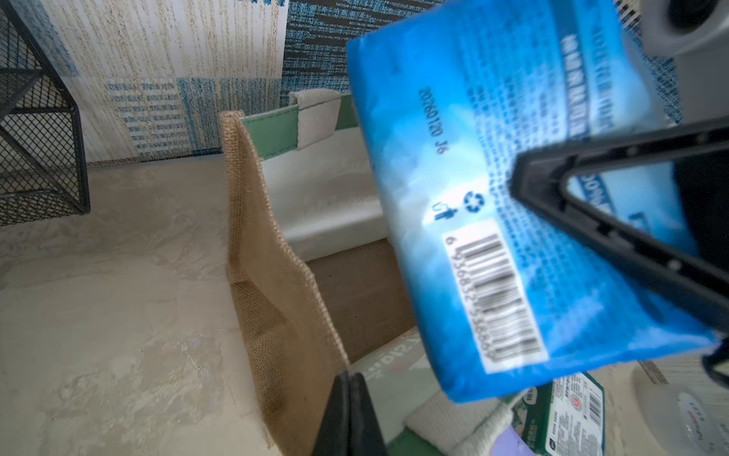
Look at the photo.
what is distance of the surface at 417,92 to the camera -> Looks like 8.9 centimetres.
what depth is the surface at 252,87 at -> Approximately 37.4 centimetres.
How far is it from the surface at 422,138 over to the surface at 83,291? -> approx 36.2 centimetres
